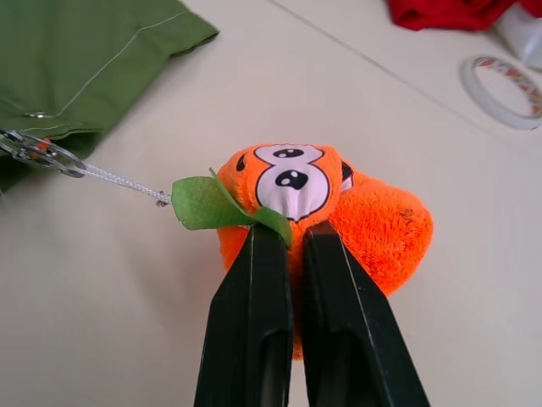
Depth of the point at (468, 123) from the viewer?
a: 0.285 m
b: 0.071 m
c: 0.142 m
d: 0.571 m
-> a: 0.285 m
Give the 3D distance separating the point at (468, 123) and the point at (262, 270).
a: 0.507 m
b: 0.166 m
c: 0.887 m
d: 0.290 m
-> d: 0.290 m
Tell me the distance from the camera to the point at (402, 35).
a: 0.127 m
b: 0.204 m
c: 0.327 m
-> c: 0.327 m
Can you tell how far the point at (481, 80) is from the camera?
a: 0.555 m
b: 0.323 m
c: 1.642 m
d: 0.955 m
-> b: 0.323 m
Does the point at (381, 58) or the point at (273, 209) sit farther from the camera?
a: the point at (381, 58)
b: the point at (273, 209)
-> a: the point at (381, 58)
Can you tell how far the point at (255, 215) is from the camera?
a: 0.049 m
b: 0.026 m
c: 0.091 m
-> c: 0.091 m
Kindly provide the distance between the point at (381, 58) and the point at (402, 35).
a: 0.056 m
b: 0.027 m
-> a: 0.056 m
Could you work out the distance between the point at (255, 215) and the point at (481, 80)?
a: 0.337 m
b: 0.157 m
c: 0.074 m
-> a: 0.337 m
